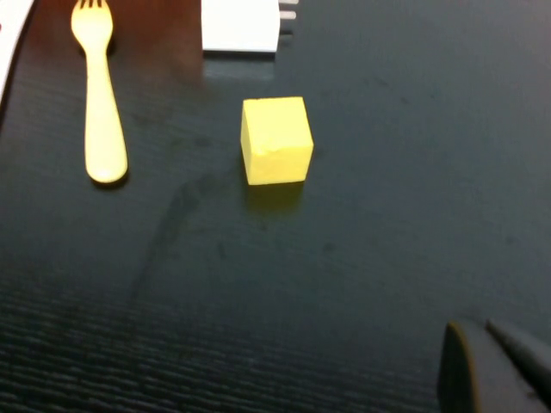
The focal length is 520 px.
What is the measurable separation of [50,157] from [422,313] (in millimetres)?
232

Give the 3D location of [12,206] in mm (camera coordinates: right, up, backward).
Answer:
(-144, 6, -291)

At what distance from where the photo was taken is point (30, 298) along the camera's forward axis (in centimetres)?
26.7

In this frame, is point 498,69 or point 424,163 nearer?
point 424,163

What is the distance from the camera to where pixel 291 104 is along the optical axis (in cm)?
30.4

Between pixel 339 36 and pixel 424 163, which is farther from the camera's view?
pixel 339 36

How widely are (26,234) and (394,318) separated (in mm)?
205

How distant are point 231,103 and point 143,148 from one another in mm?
67

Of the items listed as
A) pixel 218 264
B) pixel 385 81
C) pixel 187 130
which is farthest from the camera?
pixel 385 81

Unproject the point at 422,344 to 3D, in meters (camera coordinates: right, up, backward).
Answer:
(0.079, -0.068, -0.281)

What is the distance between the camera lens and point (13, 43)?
0.346m

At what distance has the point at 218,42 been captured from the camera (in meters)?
0.362

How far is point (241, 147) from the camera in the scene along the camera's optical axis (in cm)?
33.0

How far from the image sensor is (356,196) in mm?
322

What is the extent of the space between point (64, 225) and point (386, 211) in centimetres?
18.7

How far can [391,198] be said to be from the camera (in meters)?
0.325

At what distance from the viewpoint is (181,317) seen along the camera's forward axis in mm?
272

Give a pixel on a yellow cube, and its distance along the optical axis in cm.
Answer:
(275, 138), 29.1 cm
